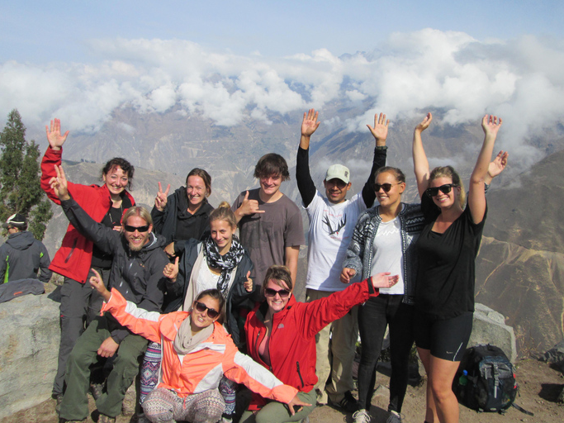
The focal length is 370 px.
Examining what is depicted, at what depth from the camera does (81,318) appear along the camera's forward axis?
18.3 ft

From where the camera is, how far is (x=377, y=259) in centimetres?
491

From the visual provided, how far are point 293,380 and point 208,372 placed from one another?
1080mm

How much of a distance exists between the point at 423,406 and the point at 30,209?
153ft

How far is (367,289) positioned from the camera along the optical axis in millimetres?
4327

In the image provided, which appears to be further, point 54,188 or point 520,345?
point 520,345

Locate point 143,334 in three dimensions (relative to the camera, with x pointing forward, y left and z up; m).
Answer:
(4.80, 1.79, -1.59)

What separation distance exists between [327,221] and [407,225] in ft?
4.04

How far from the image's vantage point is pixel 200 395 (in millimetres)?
4604

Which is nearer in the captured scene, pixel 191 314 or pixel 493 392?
pixel 191 314

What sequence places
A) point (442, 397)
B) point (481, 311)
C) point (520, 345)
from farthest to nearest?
point (520, 345), point (481, 311), point (442, 397)

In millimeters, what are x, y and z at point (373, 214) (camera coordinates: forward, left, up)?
(5076, -1272, -41)

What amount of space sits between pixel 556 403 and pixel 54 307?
28.8ft

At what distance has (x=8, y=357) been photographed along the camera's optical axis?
206 inches

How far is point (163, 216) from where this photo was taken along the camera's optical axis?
235 inches

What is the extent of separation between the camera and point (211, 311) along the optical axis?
4.66 meters

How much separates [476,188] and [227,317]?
351 centimetres

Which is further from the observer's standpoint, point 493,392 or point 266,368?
point 493,392

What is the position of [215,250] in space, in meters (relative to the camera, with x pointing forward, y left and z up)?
(5.02, 0.90, -0.53)

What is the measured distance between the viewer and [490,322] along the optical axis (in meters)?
7.56

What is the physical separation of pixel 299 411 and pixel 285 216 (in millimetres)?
2597

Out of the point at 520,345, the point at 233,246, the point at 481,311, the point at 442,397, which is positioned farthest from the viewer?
the point at 520,345

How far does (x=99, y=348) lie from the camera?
4.92 m
